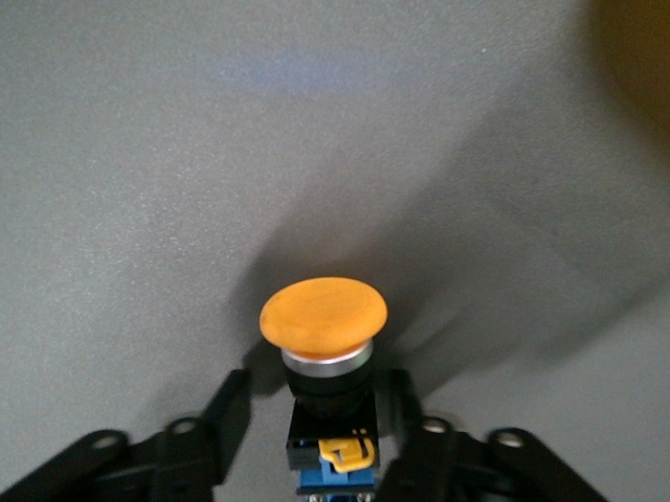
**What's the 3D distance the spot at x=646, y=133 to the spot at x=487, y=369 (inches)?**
About 3.7 in

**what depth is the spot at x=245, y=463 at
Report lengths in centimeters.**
About 17.2 cm

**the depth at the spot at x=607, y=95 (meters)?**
About 0.118 m

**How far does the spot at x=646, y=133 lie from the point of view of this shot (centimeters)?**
About 12.2 cm

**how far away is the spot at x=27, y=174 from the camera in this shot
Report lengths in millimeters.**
About 131 mm

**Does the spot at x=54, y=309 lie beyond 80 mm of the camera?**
Yep

